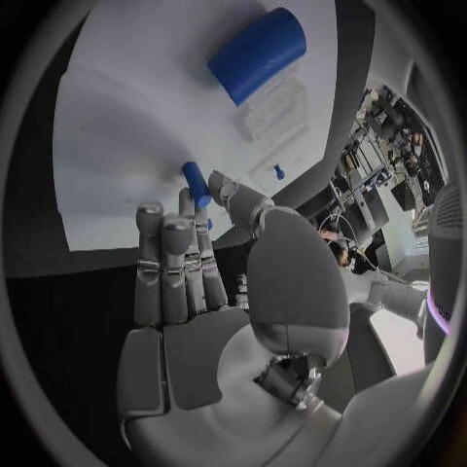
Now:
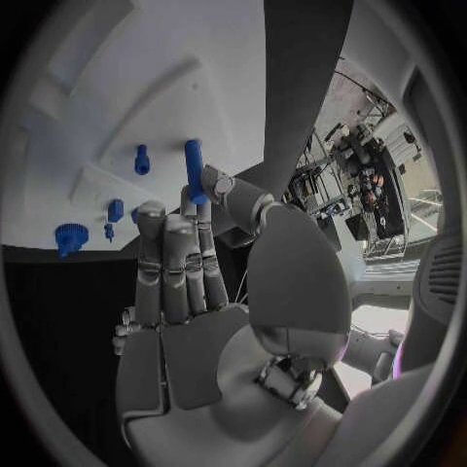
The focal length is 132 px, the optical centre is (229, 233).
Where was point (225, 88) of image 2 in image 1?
[314, 132]
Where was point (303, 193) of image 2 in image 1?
[345, 169]
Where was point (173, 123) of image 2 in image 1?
[292, 152]
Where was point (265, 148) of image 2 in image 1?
[324, 151]
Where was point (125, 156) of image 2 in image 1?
[265, 170]
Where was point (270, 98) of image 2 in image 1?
[330, 127]
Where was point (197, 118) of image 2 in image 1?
[301, 148]
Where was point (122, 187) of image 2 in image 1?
[252, 188]
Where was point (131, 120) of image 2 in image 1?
[278, 152]
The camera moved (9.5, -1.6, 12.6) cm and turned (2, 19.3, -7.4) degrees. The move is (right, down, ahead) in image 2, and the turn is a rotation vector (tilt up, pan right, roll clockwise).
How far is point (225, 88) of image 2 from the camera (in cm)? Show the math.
Same point in image 1: (314, 132)
Lens distortion: too large to triangulate
Depth by eye ≈ 8.2 cm
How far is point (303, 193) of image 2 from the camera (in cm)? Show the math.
Same point in image 1: (345, 169)
Lens distortion: too large to triangulate
Depth by eye ≈ 131.0 cm
